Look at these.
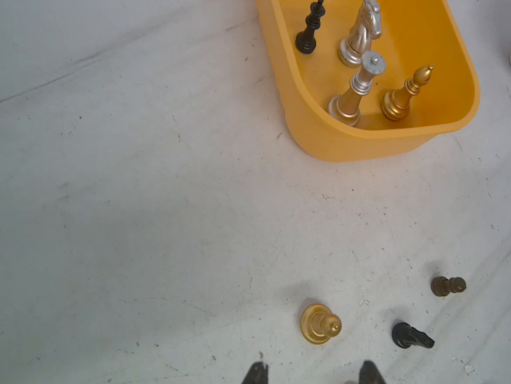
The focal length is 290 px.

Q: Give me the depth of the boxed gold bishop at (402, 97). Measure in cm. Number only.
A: 25.1
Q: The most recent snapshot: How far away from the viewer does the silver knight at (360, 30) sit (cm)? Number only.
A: 25.6
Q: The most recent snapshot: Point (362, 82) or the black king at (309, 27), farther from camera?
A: black king at (309, 27)
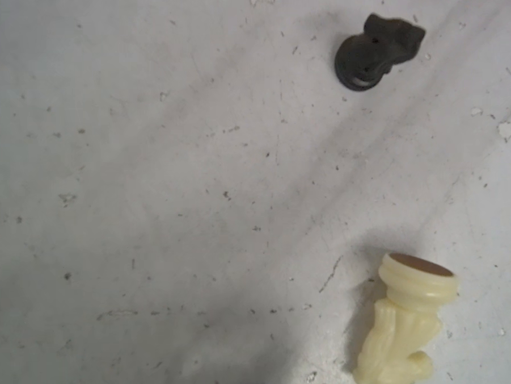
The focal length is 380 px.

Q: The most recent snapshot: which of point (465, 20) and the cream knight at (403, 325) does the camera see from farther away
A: point (465, 20)
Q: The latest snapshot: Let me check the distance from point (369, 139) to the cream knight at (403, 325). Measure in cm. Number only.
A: 5.7
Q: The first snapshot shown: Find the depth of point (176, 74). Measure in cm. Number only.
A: 24.9
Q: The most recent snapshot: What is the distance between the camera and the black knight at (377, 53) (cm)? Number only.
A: 11.3
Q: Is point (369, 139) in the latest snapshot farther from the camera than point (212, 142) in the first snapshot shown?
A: nope
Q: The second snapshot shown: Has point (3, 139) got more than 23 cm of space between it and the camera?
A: nope
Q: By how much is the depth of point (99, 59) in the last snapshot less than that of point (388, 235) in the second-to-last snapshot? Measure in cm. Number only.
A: 12.0
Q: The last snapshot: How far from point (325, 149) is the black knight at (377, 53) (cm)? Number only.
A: 3.1
